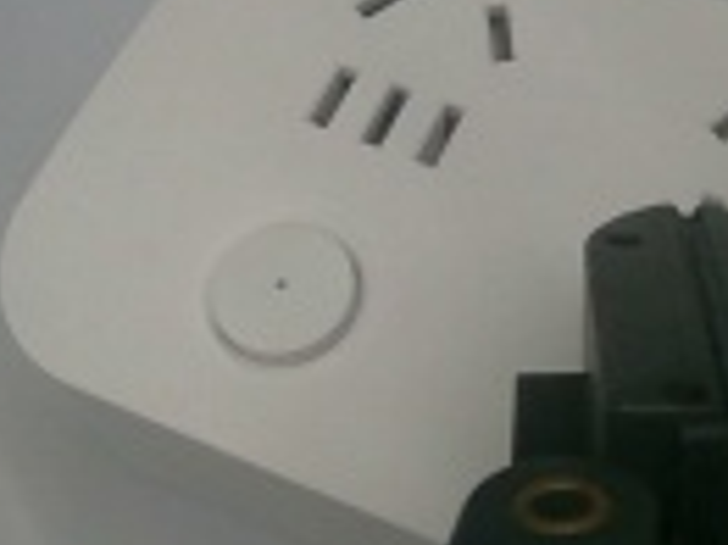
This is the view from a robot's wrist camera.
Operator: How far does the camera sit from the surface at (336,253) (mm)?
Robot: 123 mm
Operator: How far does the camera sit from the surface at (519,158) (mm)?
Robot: 126 mm
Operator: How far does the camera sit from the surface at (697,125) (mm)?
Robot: 125 mm
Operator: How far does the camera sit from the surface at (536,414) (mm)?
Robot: 84 mm
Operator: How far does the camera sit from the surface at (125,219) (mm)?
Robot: 130 mm
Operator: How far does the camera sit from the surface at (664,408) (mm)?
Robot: 72 mm
